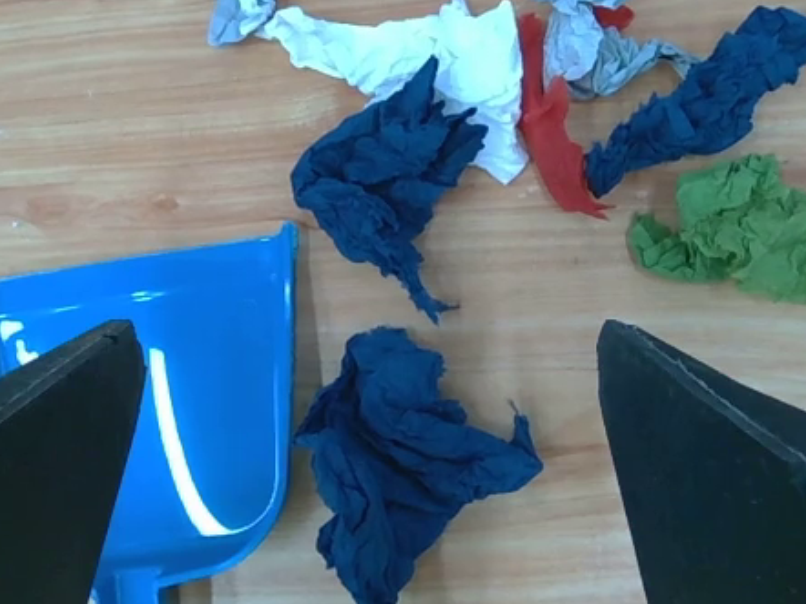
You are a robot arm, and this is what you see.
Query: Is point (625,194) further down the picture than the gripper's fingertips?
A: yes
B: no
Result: B
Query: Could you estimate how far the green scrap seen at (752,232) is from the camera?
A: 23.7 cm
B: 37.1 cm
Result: A
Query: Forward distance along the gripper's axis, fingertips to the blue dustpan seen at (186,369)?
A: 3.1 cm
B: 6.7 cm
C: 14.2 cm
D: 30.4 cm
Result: B
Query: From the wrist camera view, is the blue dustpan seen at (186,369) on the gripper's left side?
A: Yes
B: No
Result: A
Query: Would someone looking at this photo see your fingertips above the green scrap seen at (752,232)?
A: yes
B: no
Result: B
